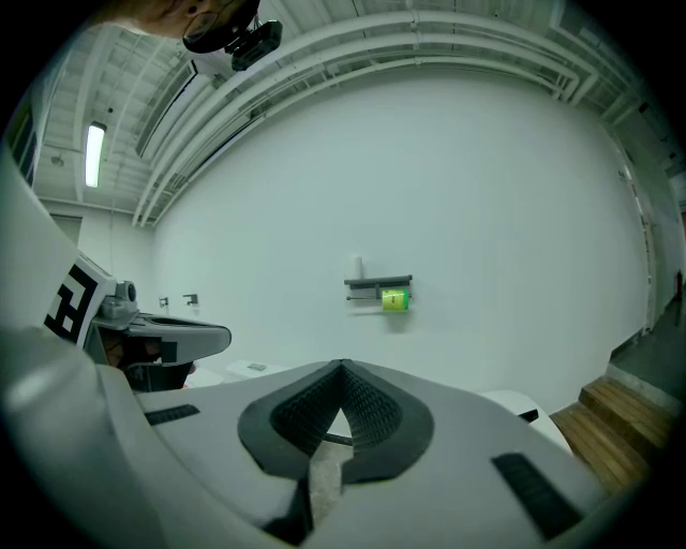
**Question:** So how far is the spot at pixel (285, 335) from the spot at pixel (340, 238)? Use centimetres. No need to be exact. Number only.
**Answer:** 66

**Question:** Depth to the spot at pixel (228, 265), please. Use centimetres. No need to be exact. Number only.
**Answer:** 112

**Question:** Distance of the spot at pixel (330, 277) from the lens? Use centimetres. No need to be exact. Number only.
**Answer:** 84

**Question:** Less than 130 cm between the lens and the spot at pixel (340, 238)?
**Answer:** yep

